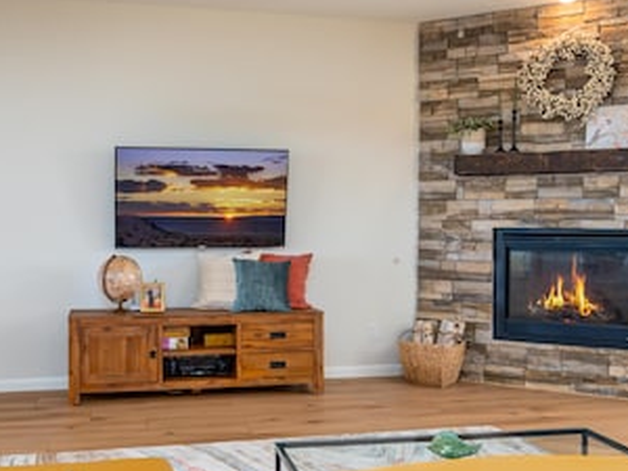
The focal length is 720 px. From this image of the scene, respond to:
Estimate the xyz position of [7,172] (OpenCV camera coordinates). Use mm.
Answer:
(-2098, -430, 4777)

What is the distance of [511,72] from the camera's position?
535 cm

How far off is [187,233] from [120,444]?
1.76m

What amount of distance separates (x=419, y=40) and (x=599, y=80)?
52.0 inches

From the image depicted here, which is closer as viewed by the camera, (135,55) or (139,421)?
(139,421)

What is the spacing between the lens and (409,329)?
5.63 metres

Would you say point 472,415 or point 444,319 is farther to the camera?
point 444,319

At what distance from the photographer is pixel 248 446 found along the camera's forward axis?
146 inches

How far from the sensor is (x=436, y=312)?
5.58 metres

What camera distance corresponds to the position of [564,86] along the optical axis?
17.1 ft

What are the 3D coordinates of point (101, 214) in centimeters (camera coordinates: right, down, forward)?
(-150, -15, 497)

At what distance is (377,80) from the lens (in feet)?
18.2

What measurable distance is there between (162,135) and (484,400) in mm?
2866

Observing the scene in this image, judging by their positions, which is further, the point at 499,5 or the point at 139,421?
the point at 499,5

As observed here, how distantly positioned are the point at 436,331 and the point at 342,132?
1.65 meters

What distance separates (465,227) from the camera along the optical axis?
5.49 m

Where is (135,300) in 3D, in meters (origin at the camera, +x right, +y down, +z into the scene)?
(-1.23, 0.44, 4.85)

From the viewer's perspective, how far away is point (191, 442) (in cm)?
378

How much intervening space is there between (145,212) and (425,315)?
7.44ft

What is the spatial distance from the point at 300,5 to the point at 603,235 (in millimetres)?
2650

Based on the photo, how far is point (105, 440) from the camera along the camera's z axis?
380 centimetres
